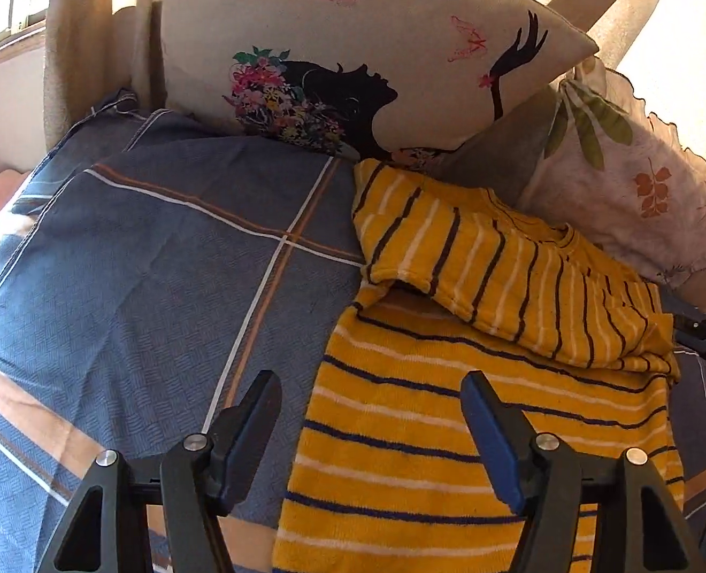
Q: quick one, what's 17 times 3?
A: 51
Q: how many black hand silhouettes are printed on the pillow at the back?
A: There is one black hand silhouette.
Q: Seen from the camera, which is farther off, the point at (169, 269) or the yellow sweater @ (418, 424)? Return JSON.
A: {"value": "point at (169, 269)"}
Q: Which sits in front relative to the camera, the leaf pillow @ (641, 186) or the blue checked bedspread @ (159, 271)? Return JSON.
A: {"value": "blue checked bedspread"}
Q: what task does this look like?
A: folding a striped top
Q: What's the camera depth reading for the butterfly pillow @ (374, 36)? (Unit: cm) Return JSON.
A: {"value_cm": 19.4}
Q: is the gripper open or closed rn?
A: The gripper is open.
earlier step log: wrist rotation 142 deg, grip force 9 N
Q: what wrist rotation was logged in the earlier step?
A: 142 deg
